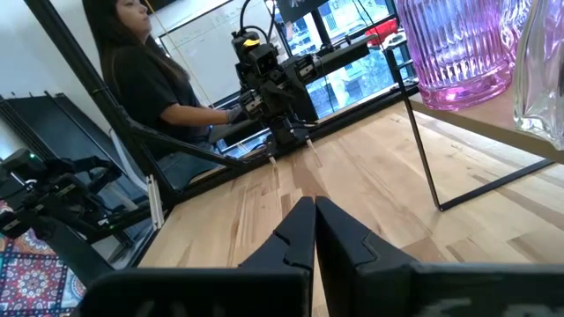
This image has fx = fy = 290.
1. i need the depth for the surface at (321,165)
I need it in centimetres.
It's 61.1 centimetres away.
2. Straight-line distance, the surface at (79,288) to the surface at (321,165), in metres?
That's roughly 2.302 metres.
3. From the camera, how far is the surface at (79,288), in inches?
Its depth is about 79.8 inches.
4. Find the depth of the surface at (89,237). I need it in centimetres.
The camera is 81.8 centimetres from the surface at (89,237).
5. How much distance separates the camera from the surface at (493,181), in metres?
Roughly 0.344 metres.
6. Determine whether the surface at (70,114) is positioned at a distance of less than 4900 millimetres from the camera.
yes
